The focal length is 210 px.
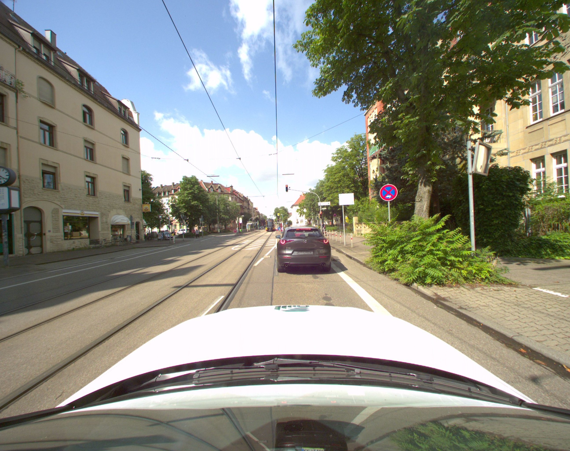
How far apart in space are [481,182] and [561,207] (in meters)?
5.02

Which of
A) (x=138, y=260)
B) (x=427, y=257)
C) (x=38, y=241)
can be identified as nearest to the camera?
(x=427, y=257)

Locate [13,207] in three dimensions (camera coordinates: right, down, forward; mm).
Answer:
(-14225, -866, 11000)

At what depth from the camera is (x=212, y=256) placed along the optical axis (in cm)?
1165

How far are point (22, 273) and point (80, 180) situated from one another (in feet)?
45.5

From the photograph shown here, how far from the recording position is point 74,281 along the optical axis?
7368 mm

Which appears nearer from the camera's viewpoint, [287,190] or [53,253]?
[53,253]

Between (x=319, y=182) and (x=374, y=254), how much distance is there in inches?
1580

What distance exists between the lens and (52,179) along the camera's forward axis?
1945 cm

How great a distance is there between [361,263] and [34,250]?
76.9 ft

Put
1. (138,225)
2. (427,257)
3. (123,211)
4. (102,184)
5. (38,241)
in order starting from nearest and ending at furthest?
(427,257) < (38,241) < (102,184) < (123,211) < (138,225)

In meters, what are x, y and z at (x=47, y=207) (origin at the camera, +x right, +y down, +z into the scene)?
(-19.26, -1.30, 17.01)

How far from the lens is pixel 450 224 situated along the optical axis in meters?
13.1

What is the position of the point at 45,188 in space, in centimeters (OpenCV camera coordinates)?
(-1982, -286, 1735)

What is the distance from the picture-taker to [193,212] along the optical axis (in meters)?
48.3

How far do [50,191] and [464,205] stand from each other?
2763 centimetres

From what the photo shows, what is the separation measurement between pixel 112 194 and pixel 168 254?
15.6 meters

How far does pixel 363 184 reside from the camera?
3733 cm

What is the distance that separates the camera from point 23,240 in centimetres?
1518

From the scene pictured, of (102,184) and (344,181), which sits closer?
(102,184)

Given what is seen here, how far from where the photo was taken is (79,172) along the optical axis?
65.8 ft

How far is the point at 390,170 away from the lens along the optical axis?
1143 cm

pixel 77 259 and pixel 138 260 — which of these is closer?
pixel 138 260
